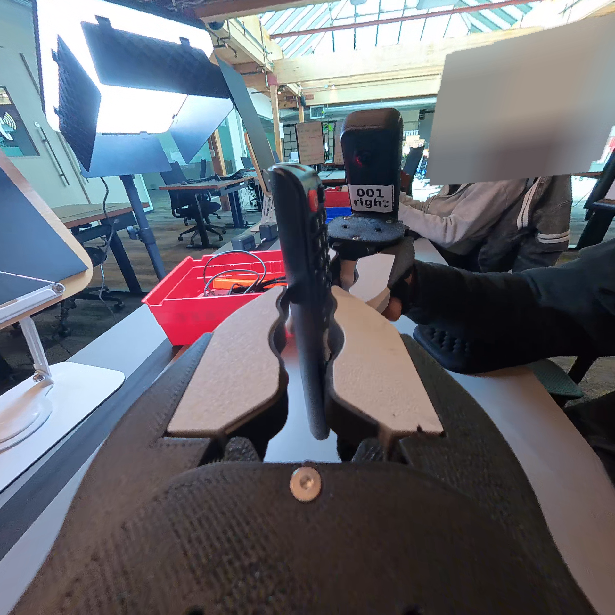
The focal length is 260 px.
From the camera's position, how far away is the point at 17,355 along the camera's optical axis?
5.350ft

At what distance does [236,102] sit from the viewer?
92.0cm

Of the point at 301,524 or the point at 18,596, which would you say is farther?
the point at 18,596

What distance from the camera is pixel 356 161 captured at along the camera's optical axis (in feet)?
0.679

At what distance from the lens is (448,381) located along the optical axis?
3.01 inches

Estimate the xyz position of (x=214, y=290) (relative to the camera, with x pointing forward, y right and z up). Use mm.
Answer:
(606, -219, 40)

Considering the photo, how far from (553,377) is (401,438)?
1.774 feet

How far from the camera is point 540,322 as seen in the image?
336 millimetres

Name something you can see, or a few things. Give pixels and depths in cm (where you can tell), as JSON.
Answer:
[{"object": "grey table", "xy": [133, 342], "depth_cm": 49.1}, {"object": "seated person", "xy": [482, 219], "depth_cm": 88.1}, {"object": "red bin", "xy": [186, 299]}, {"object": "black remote control", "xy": [306, 266], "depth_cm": 12.0}]

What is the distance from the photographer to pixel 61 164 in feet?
13.490

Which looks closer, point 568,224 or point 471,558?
point 471,558

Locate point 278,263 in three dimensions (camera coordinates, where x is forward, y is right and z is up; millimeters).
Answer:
(603, -68, 103)

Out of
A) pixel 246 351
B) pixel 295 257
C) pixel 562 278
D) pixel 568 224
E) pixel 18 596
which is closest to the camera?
pixel 246 351

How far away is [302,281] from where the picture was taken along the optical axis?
0.124m

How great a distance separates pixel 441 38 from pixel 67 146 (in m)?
6.955

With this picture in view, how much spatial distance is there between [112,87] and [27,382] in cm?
44.4

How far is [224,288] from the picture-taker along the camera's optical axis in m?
0.602

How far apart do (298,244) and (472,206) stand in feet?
3.283
